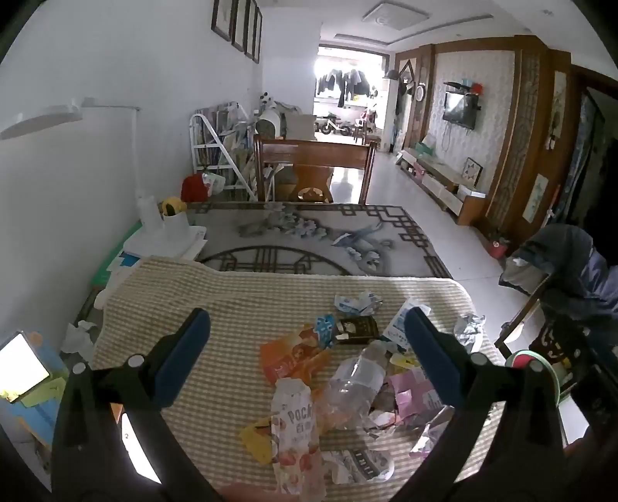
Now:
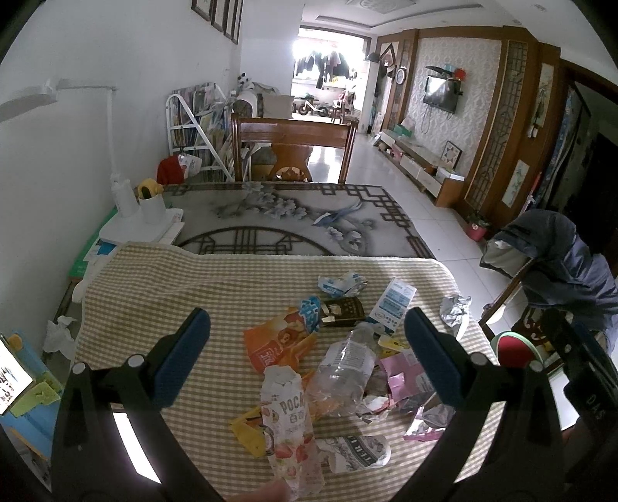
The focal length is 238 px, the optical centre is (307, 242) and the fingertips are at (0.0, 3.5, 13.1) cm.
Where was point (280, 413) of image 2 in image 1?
[287, 422]
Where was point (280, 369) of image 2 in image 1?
[291, 381]
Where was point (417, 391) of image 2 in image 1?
[423, 408]
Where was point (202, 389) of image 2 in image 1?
[215, 397]
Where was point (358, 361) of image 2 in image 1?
[367, 377]
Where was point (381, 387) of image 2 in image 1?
[389, 403]
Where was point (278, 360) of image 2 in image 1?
[291, 374]
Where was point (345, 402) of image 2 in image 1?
[352, 416]
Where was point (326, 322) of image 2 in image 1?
[340, 339]
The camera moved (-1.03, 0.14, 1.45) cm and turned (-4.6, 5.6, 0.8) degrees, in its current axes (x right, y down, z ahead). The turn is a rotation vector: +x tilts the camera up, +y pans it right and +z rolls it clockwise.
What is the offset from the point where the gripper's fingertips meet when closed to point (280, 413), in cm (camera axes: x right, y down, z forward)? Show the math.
Same point in image 1: (287, 422)
Lens distortion: too large to triangulate
Estimated depth ≈ 17.4 cm
Right of the camera ≈ -2.4 cm
Down from the camera ≈ 15.6 cm
Offset = (right, down, depth) - fingertips = (-2.4, 15.6, 17.4) - (0.0, 3.5, 13.1) = (-2.4, 12.1, 4.3) cm
Between the fingers? no
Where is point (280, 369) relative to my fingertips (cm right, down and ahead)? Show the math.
Same point in image 1: (291, 381)
Lens distortion: too large to triangulate
Estimated depth ≈ 22.6 cm
Right of the camera ≈ -2.9 cm
Down from the camera ≈ 13.6 cm
Offset = (right, down, depth) - fingertips = (-2.9, 13.6, 22.6) - (0.0, 3.5, 13.1) = (-2.9, 10.1, 9.5) cm
Between the fingers? no
